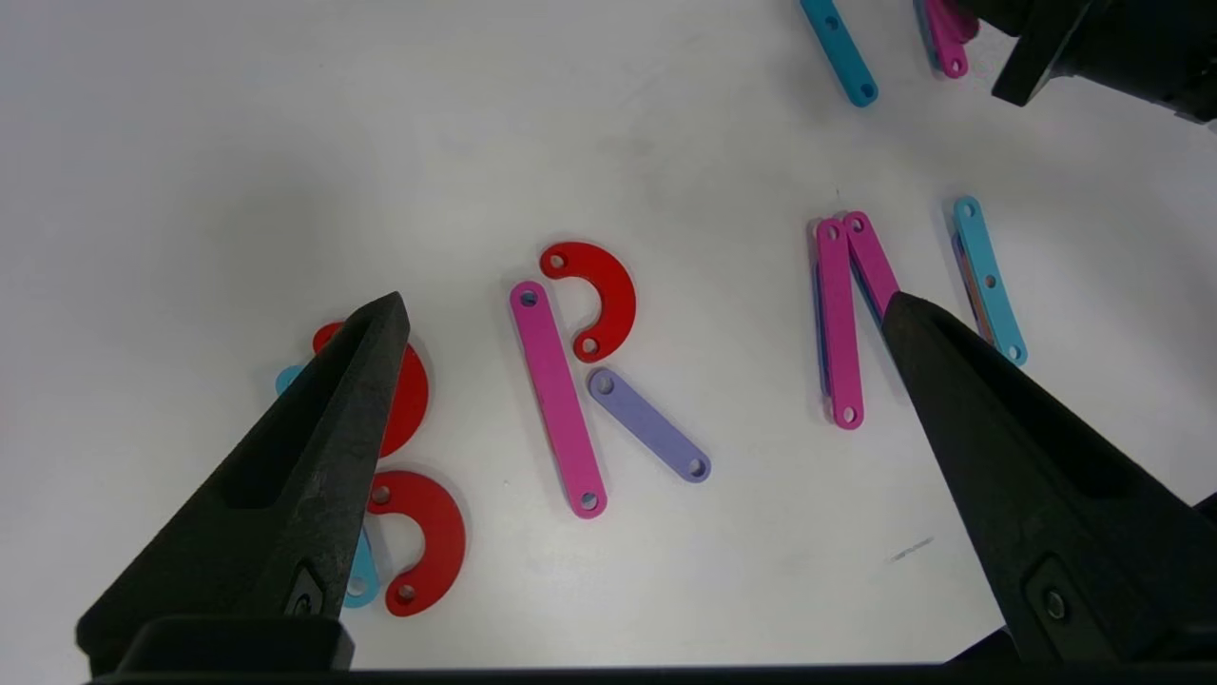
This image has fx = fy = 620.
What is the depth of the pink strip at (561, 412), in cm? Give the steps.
Actual size ≈ 13.3 cm
Endpoints: (524, 281), (591, 517)
Size in the image = √((591 − 524)² + (517 − 281)²) = 245 px
Depth = focal length × actual size / size in the image = 620 × 13.3 / 245 = 33.7 cm
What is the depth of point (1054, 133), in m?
0.450
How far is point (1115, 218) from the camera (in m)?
0.456
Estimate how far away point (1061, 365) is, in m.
0.429
